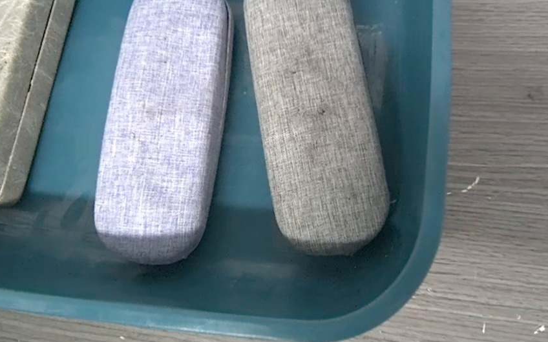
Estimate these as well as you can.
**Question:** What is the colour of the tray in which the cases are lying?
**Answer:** Dark teal.

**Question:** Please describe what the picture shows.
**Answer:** The picture shows two elongated, rounded, fabric-textured cases, one lilac and one grey, lying side by side in a tray on a grey wood-grain surface, with part of another case-like object visible at the left edge.

**Question:** Based on this photo, what's the distance between the lilac case seen at (x=161, y=116) and the grey-brown case seen at (x=314, y=106)? A rough figure will do. Write numbers in words.
**Answer:** eight centimetres

